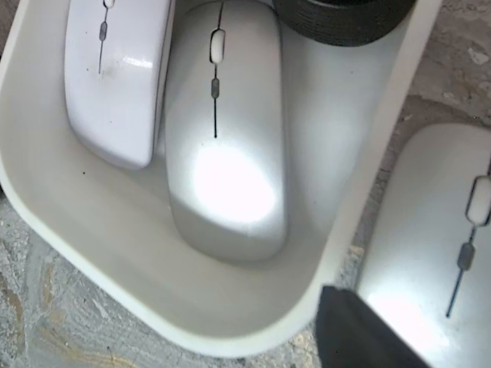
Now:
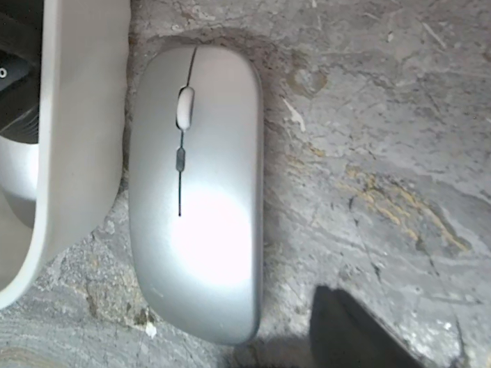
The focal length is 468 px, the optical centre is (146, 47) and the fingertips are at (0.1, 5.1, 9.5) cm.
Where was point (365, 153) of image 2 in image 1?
out of view
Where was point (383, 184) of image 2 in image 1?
out of view
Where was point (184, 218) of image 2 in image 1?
[452, 319]
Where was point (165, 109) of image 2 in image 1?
[444, 190]
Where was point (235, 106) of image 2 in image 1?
out of view
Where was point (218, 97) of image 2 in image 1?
out of view
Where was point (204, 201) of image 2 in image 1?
[482, 309]
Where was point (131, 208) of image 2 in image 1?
[360, 279]
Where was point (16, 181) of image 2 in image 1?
[190, 193]
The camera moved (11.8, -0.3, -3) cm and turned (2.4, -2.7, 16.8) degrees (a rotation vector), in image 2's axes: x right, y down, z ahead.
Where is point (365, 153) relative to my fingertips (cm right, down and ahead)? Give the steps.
In image 1: out of view, so can't triangulate
Depth by eye: about 16.7 cm
Right of the camera: about 7.8 cm
Down from the camera: about 3.5 cm
From the fingertips = (right, down, depth) - fingertips = (7.8, 3.5, 16.7) - (0.1, 5.1, 9.5) = (7.7, -1.6, 7.2) cm
Between the fingers? no
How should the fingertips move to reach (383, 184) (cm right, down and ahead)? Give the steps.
In image 1: out of view, so can't triangulate
Depth by eye: about 16.3 cm
Right of the camera: about 8.3 cm
Down from the camera: about 4.5 cm
From the fingertips = (right, down, depth) - fingertips = (8.3, 4.5, 16.3) - (0.1, 5.1, 9.5) = (8.2, -0.6, 6.8) cm
Between the fingers? no
